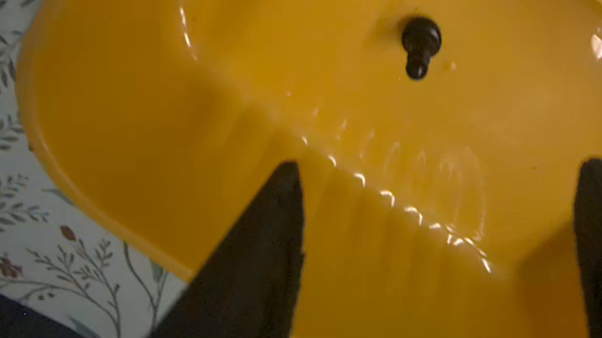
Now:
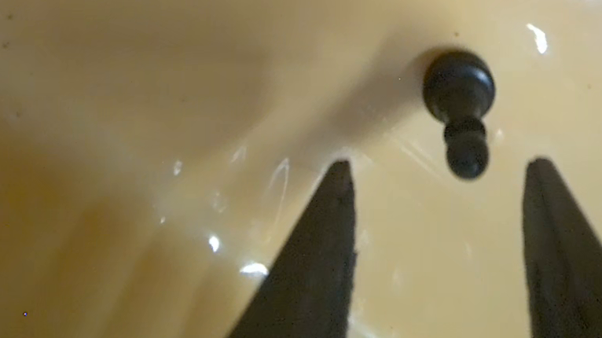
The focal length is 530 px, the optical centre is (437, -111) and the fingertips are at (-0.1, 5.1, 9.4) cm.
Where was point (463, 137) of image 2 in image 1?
[415, 58]
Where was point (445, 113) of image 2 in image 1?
[410, 47]
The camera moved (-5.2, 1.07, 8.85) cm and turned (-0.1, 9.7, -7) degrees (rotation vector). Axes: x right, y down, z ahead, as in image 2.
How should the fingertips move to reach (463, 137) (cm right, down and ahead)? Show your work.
Match in image 1: (415, 58)
Lens distortion: small
Corrected for the turn = (415, 58) rotated by (0.1, -9.7, 7) degrees = (303, 52)
Disparity in x = 303 - 463 = -160 px
Pixels from centre = 303 - 437 = -134 px
Depth = (focal length * move right - pixels from centre * move ahead) / disparity = (530 * (-5.2) - (-134) * 8.85) / (-160) = (-2756 - (-1185.9)) / (-160) = -1570.1 / (-160) = 9.8 cm
Right of the camera ~ 0.5 cm
Down from the camera ~ 4.3 cm
From the fingertips = (right, down, depth) - fingertips = (0.5, 4.3, 9.8) - (-0.1, 5.1, 9.4) = (0.6, -0.8, 0.4) cm
If I closed now, would that point be between the fingertips? maybe
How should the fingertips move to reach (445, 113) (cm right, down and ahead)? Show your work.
Match in image 1: (410, 47)
Lens distortion: small
Corrected for the turn = (410, 47) rotated by (0.1, -9.7, 7) degrees = (299, 40)
Disparity in x = 299 - 445 = -146 px
Pixels from centre = 299 - 437 = -138 px
Depth = (focal length * move right - pixels from centre * move ahead) / disparity = (530 * (-5.2) - (-138) * 8.85) / (-146) = (-2756 - (-1221.3)) / (-146) = -1534.7 / (-146) = 10.5 cm
Right of the camera ~ 0.1 cm
Down from the camera ~ 4.1 cm
From the fingertips = (right, down, depth) - fingertips = (0.1, 4.1, 10.5) - (-0.1, 5.1, 9.4) = (0.2, -1.0, 1.1) cm
If I closed now, would that point be between the fingertips? maybe
